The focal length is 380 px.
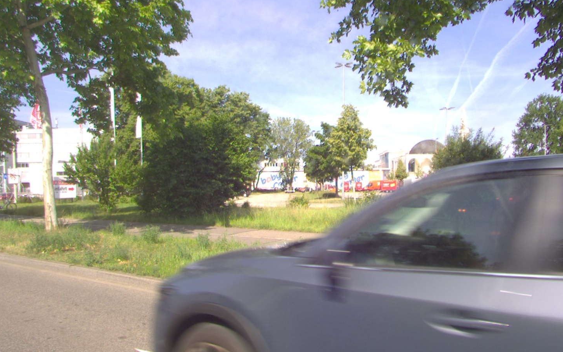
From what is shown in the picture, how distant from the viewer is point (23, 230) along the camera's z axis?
15.3 metres

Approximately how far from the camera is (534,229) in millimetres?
1765

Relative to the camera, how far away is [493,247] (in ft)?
9.20

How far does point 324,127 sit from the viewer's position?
39822 mm

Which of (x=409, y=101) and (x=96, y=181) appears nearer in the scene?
(x=409, y=101)

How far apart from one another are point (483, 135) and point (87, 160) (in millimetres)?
21978

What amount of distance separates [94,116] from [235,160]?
20.9ft

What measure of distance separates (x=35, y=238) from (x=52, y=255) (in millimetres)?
3387

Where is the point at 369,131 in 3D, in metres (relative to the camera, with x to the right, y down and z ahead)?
(5.50, -2.63, 23.53)

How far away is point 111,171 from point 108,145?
72.7 inches

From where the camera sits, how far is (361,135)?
22.2 meters

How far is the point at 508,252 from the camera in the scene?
272 cm

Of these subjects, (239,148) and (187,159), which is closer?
(187,159)

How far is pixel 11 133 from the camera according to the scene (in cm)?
2106

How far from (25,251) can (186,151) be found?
912cm

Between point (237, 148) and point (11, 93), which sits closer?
point (237, 148)

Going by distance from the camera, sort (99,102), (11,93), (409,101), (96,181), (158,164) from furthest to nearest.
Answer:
(96,181) > (11,93) > (158,164) > (99,102) > (409,101)

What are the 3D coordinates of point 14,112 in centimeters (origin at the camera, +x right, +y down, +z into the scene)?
(-1412, -321, 2189)

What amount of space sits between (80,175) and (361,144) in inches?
684

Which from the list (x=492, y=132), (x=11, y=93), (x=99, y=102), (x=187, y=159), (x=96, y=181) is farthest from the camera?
(x=96, y=181)

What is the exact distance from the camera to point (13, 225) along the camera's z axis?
54.2ft

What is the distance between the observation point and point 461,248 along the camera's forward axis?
294 centimetres

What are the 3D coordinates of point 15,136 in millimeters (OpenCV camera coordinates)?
(-15709, -2243, 24401)
